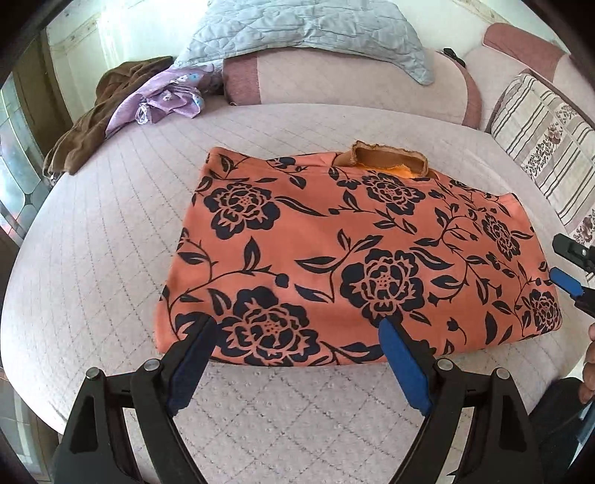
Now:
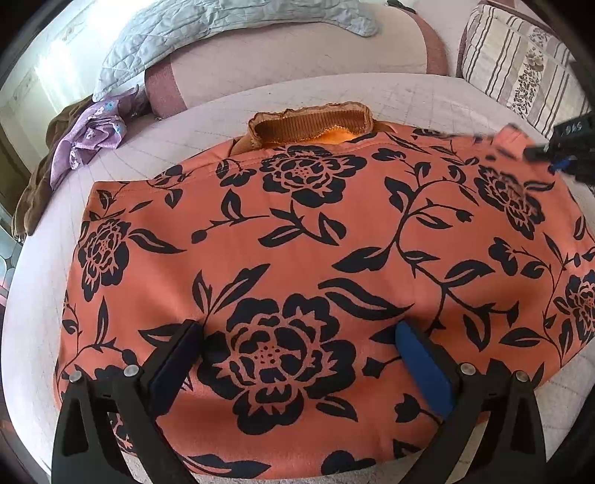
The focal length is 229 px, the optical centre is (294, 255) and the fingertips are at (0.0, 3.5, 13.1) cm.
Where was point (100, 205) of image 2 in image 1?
[221, 167]
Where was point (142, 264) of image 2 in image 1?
[294, 219]
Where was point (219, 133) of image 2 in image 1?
[309, 140]
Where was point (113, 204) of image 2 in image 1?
[235, 170]
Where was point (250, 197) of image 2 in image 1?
[361, 198]
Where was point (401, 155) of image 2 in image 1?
[443, 196]
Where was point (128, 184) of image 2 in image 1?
[249, 158]
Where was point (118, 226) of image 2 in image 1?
[256, 190]
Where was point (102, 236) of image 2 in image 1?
[238, 193]
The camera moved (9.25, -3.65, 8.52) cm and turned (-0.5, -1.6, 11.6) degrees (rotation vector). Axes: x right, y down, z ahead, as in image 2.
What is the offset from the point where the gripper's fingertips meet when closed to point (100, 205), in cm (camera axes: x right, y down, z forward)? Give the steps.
Match in image 1: (221, 167)
Lens distortion: too large to triangulate
Depth ~ 16.1 cm
Right of the camera ~ -19.1 cm
Down from the camera ~ -4.9 cm
Offset = (right, down, depth) - fingertips = (-19.1, -4.9, 16.1) - (0.0, 3.5, 13.1) = (-19.1, -8.4, 3.0) cm
Between the fingers? no
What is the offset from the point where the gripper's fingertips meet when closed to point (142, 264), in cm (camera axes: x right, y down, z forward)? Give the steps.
Match in image 1: (294, 219)
Lens distortion: too large to triangulate
Depth ~ 11.4 cm
Right of the camera ~ -9.0 cm
Down from the camera ~ 0.5 cm
Offset = (right, down, depth) - fingertips = (-9.0, 0.5, 11.4) - (0.0, 3.5, 13.1) = (-9.0, -3.0, -1.7) cm
Between the fingers? no
